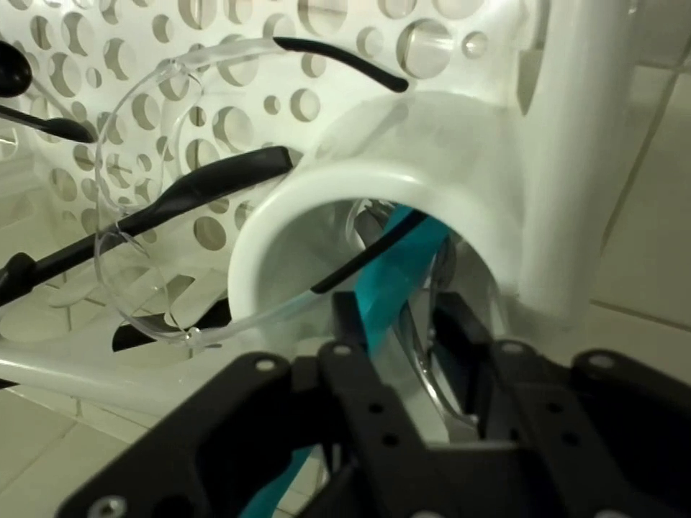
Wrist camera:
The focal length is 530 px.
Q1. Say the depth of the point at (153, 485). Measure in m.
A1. It's 0.083 m away.

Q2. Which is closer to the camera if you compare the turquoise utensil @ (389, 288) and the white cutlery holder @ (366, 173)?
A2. I'd say the white cutlery holder.

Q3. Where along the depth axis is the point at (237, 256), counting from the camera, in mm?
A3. I'd say 197 mm.

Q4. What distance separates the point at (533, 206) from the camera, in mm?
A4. The point at (533, 206) sits about 160 mm away.

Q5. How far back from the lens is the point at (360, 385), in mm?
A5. It's 108 mm away.

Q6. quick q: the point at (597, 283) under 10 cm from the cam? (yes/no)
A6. no

